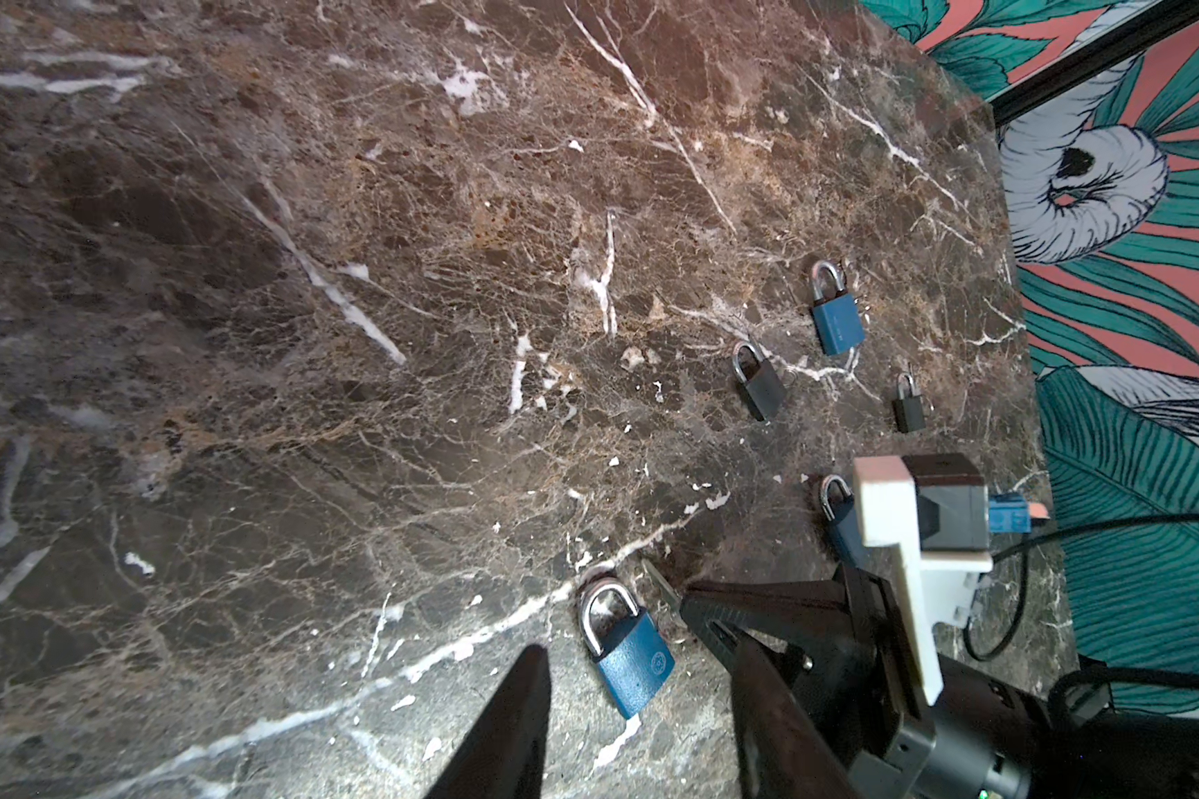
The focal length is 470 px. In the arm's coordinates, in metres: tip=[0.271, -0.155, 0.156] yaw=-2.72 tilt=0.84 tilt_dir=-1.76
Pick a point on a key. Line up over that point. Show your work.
Key: pixel (659, 579)
Going straight down, the gripper lands at: (458, 575)
Error right in the image: about 0.111 m
Error up in the image: about -0.010 m
Image right, in the arm's axes = (cos(yaw), sin(yaw)) = (cos(-2.72), sin(-2.72)) = (-0.912, -0.409)
Image up, in the arm's axes = (-sin(yaw), cos(yaw)) = (0.409, -0.912)
Move = error right * image right + error up * image up = 0.111 * (-0.912, -0.409) + (-0.010) * (0.409, -0.912) = (-0.105, -0.036) m
New position = tip + move = (0.271, -0.155) + (-0.105, -0.036) = (0.166, -0.191) m
Length of the move = sqrt((-0.105)^2 + (-0.036)^2) = 0.111 m
Lined up before the move (within 0.02 m)? 0.111 >= 0.02, so no
